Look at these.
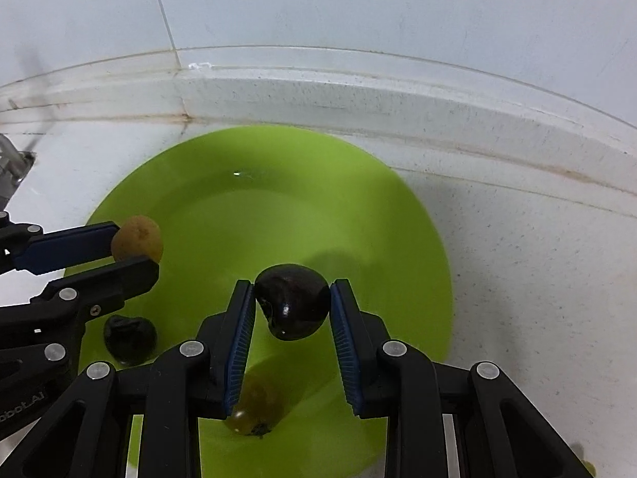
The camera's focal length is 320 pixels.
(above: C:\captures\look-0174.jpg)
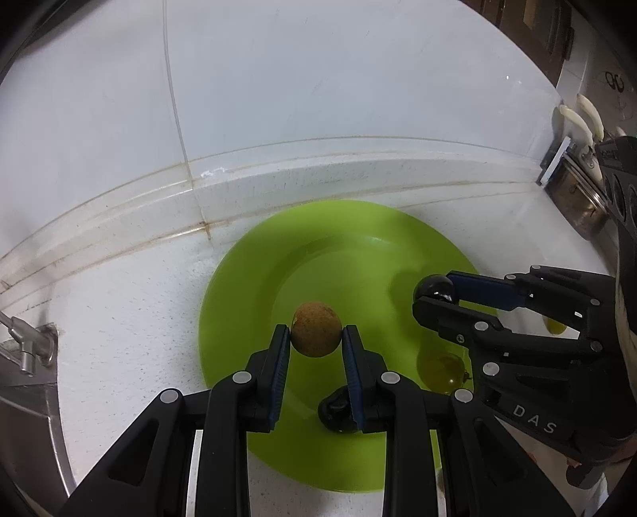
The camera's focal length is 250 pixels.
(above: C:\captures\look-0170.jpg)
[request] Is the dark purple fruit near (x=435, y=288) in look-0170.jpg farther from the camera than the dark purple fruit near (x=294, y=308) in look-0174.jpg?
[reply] yep
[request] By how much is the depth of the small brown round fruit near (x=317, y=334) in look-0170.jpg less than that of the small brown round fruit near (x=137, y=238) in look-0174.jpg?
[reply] 2.3 centimeters
